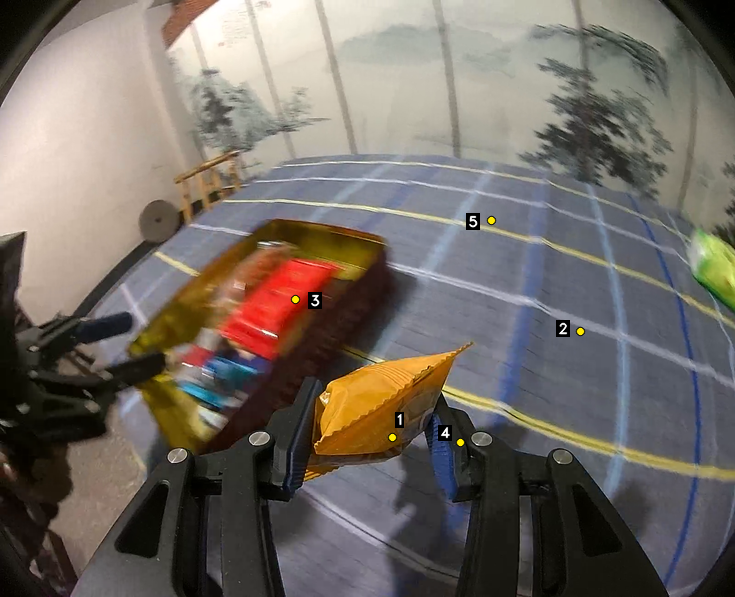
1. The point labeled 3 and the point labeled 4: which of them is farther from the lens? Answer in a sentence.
Ranking the point labeled 3 and the point labeled 4 by depth, the farther comes out as the point labeled 3.
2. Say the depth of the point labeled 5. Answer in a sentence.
The depth of the point labeled 5 is 32.7 cm.
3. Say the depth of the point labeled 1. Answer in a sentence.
The depth of the point labeled 1 is 8.9 cm.
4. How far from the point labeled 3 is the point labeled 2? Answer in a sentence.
Between the point labeled 2 and the point labeled 3, the distance is 24.4 cm.
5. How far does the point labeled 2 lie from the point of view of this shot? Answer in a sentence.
The distance from the camera to the point labeled 2 is 19.3 cm.
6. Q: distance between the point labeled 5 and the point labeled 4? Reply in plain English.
Straight-line distance, the point labeled 5 to the point labeled 4: 32.4 cm.
